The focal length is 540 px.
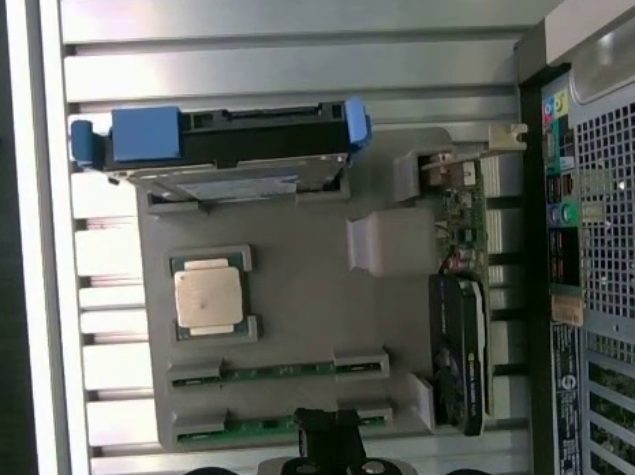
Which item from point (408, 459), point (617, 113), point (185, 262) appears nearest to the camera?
point (617, 113)

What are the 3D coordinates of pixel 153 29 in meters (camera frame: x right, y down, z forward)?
(-0.113, -0.144, 0.373)

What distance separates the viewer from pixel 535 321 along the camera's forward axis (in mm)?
374

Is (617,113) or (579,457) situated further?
(579,457)

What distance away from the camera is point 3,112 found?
1199mm

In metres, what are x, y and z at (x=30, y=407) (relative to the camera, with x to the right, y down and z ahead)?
(-0.650, 0.385, 1.181)

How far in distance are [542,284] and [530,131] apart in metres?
0.104

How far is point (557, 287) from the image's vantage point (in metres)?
0.357

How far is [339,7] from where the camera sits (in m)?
0.381

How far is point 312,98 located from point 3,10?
3.825 feet

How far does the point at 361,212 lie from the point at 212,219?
10.2 centimetres

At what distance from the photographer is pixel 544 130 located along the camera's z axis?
0.363 meters

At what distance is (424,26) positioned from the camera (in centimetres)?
38.4

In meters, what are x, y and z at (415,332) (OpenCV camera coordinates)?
(0.068, 0.066, 0.370)

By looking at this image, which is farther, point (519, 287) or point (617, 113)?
point (519, 287)

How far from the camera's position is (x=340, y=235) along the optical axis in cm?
37.0

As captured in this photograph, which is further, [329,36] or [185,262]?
[329,36]

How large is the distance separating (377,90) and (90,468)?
1.097 feet

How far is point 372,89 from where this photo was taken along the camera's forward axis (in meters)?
0.381

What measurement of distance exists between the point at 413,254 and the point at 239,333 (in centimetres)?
16.3

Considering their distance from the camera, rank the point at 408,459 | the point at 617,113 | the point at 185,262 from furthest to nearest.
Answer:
1. the point at 408,459
2. the point at 185,262
3. the point at 617,113

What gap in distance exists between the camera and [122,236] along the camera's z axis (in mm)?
369
